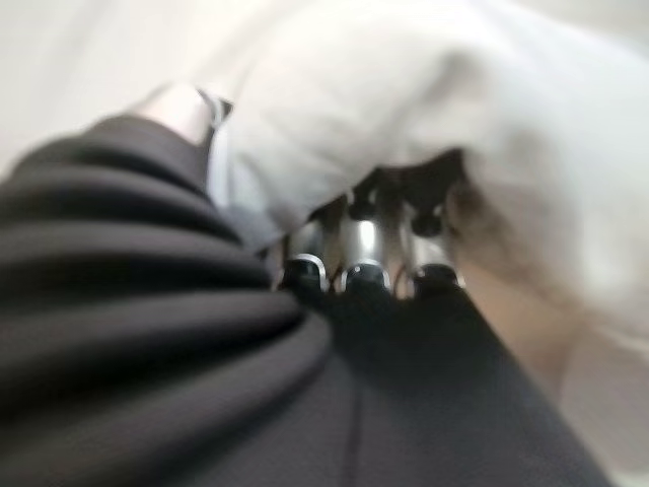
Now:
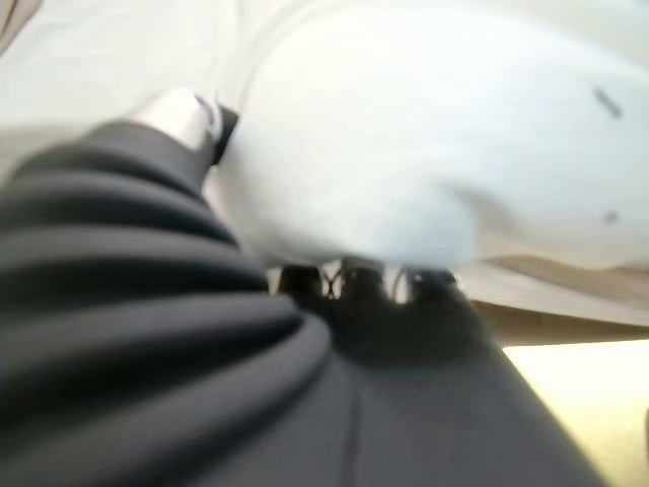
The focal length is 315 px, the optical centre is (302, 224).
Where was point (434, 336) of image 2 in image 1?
on the gripper
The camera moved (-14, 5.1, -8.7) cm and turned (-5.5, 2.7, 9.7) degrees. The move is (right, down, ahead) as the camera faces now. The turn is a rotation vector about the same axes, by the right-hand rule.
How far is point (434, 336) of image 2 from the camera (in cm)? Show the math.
Same point in image 1: it moves with the camera, so can't triangulate
Estimated depth: about 7.5 cm
